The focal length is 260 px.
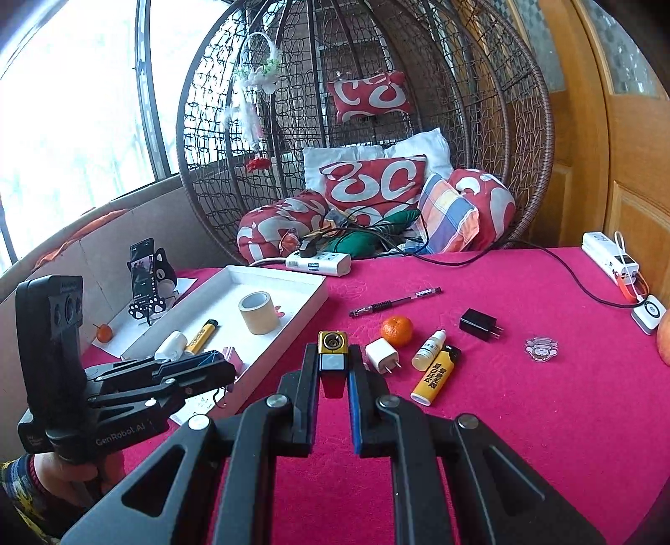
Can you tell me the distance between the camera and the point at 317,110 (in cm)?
89.3

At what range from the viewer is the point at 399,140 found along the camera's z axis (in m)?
0.921

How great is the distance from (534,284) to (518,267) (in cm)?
5.5

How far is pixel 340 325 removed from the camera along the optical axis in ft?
1.194

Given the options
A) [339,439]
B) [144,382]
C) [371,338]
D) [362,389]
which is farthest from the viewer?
[371,338]

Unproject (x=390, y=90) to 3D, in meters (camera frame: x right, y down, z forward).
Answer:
(0.211, -0.704, 0.737)

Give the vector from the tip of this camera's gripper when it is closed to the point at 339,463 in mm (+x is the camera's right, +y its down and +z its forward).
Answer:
(5, 128, 66)

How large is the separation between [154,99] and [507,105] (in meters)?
1.173

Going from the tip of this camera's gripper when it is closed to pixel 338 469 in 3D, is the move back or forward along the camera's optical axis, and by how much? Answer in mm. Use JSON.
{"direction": "forward", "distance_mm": 61}

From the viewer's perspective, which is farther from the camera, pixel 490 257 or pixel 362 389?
pixel 490 257

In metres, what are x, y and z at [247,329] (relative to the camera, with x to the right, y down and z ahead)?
(-0.135, 0.073, 0.391)

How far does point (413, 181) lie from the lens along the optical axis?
2.620 feet

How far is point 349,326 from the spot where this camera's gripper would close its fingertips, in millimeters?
231

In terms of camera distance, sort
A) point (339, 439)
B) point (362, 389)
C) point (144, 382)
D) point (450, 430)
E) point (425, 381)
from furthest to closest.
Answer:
point (425, 381)
point (339, 439)
point (144, 382)
point (362, 389)
point (450, 430)

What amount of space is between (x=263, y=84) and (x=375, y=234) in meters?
0.551

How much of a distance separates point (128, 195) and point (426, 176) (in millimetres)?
968

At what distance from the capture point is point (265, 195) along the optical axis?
0.865 metres

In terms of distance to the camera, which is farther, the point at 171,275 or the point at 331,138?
the point at 331,138

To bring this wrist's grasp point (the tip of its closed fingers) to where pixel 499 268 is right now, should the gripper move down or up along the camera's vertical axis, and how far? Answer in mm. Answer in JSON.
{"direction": "up", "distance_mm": 63}

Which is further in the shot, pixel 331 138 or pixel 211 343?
pixel 331 138

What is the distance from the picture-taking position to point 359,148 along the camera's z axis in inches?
36.95

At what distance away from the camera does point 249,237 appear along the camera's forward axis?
1.993 feet

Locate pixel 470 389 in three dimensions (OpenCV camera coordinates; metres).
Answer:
(0.145, 0.111, 0.227)

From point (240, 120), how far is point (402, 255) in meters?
0.593

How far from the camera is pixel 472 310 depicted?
29.7cm

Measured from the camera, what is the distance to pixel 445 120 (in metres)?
0.754

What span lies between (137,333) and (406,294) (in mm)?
548
